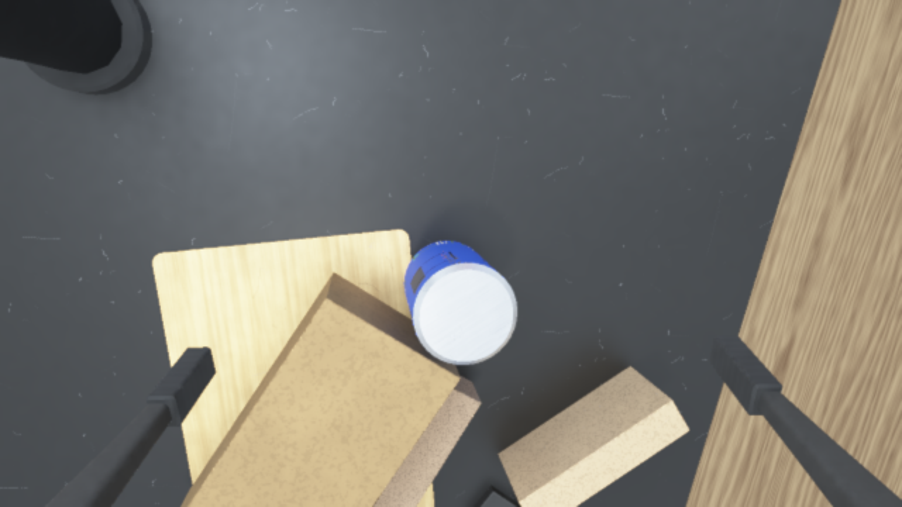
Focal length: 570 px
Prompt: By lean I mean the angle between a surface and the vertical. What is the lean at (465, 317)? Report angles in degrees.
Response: 90°

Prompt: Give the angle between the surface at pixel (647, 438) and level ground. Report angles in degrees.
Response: 0°

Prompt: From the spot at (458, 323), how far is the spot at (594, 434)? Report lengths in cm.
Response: 18.3 cm

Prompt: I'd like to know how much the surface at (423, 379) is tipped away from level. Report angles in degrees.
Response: 0°

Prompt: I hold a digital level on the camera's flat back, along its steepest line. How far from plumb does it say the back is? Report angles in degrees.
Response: 77°

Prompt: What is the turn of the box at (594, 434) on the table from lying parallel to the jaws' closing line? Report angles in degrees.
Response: 31°

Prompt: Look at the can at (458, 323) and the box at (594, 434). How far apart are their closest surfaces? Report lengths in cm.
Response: 13.3 cm

